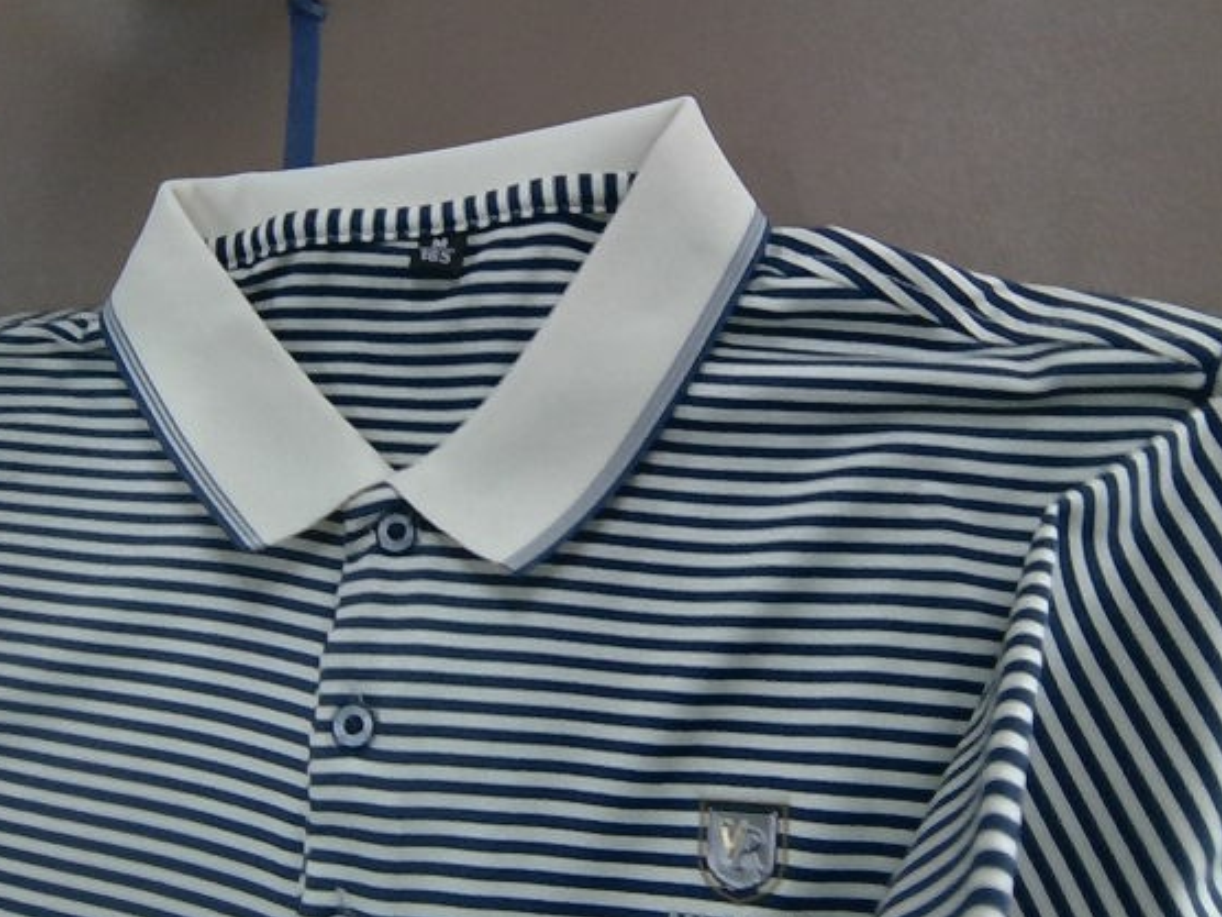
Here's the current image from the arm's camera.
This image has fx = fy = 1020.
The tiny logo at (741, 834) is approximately 0.02 m in width.
